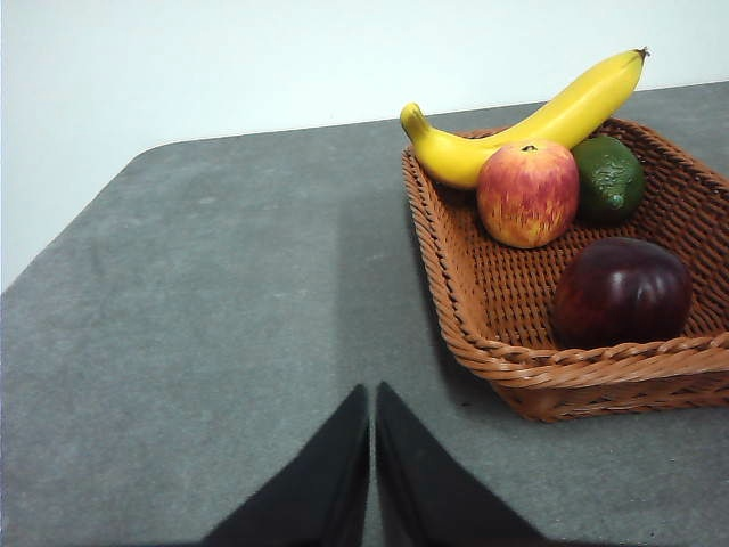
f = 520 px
**What's the camera depth reading for the wicker basket at (490, 348) in mm?**
214mm

**The dark purple plum at (622, 292) — depth in mm?**
244mm

**Distance from the wicker basket at (490, 348) to the dark purple plum at (622, 292) in mm?**
78mm

**What's the range from the camera to the spot at pixel (288, 40) in mm?**
641mm

**Need depth of the spot at pixel (230, 81) from the camera. Use mm.**
662mm

**For this image, determine the depth of the spot at pixel (668, 460). Use mm.**
232mm

